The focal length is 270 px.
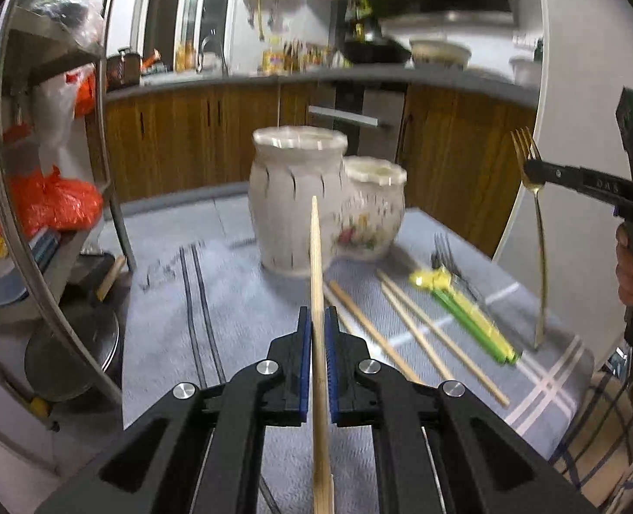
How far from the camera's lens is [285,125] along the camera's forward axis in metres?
1.447

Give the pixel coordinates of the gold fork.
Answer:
(539, 245)

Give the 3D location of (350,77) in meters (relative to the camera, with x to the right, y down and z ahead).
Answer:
(0.123, -0.636, 0.792)

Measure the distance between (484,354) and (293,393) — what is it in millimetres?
205

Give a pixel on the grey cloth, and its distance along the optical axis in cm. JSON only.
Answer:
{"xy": [232, 305], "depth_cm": 22.8}

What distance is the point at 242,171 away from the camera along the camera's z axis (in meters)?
1.613

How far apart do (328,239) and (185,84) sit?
1498mm

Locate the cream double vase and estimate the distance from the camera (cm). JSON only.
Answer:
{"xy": [283, 209], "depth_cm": 21.8}

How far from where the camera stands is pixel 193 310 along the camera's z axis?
217mm

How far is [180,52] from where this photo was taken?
4.525 ft

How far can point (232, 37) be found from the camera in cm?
146.3

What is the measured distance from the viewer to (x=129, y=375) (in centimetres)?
15.1

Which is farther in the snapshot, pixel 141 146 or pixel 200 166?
pixel 200 166

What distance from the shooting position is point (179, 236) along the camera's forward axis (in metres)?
1.253

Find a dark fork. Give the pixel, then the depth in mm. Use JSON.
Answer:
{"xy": [447, 253], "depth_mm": 332}

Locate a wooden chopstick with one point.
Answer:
(318, 271)

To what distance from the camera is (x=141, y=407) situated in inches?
5.21

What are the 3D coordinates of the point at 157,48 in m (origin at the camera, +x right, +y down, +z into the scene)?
(-1.231, -1.601, 1.306)

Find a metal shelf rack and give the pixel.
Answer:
(70, 261)

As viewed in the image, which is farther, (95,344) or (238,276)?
(95,344)

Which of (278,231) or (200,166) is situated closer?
(278,231)

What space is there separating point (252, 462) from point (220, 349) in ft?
0.508

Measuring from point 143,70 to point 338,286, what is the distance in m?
2.233
